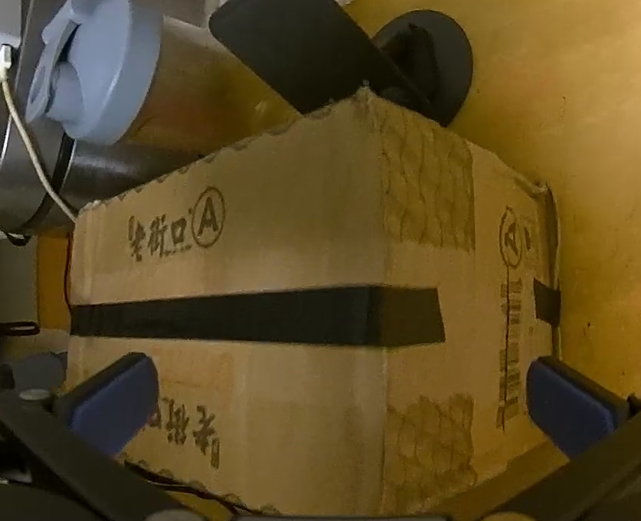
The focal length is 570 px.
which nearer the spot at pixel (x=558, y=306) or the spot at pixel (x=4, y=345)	The spot at pixel (x=558, y=306).
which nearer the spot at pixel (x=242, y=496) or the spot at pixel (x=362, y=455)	The spot at pixel (x=362, y=455).
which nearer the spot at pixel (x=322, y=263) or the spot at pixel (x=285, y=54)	The spot at pixel (x=322, y=263).
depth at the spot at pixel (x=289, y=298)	0.18 meters.
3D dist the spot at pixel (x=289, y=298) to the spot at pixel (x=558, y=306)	0.16 meters.
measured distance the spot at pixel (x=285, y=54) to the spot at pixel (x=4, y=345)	0.55 meters.
